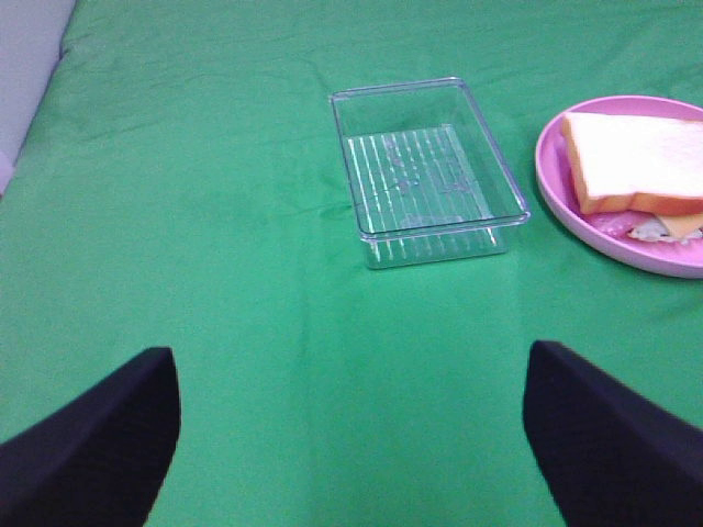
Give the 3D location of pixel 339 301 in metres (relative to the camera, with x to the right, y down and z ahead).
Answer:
(-0.008, 0.049, 0.426)

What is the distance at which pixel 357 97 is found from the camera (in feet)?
1.730

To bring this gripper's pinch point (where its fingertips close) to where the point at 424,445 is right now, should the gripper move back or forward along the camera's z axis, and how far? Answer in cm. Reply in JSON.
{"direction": "forward", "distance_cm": 23.2}

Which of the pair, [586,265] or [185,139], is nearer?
[586,265]

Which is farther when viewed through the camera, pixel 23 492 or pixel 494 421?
pixel 494 421

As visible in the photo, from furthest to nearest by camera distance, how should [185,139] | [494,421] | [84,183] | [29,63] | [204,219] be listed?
[29,63]
[185,139]
[84,183]
[204,219]
[494,421]

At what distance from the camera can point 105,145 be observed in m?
0.554

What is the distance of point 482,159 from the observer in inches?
19.40

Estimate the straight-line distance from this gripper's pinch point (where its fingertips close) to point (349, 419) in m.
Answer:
0.260

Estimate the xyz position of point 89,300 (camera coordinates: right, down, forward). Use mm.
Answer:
(-205, 48, 432)

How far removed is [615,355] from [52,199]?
49.5cm

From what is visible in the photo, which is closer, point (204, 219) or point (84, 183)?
point (204, 219)

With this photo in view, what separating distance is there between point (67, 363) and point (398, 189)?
0.997 feet

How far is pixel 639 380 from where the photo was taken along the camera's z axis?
14.90 inches

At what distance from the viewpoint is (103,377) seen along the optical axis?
0.389m

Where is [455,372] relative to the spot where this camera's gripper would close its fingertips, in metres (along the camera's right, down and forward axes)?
(0.075, 0.063, 0.264)

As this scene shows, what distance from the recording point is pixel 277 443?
1.166 feet

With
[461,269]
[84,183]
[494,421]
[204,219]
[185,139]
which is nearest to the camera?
[494,421]

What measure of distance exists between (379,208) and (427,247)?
72 mm

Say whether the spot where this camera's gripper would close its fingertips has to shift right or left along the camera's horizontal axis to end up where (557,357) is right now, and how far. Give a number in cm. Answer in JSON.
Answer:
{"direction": "right", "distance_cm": 4.1}

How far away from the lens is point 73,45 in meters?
0.682

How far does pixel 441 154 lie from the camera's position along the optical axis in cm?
53.3

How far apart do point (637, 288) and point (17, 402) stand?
46.3 centimetres

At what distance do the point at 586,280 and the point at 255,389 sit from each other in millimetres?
269

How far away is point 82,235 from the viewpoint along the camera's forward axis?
476 millimetres

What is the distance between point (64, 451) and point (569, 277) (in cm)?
41.8

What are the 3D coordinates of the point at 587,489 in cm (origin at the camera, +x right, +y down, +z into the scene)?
(4.1, 4.3, 9.5)
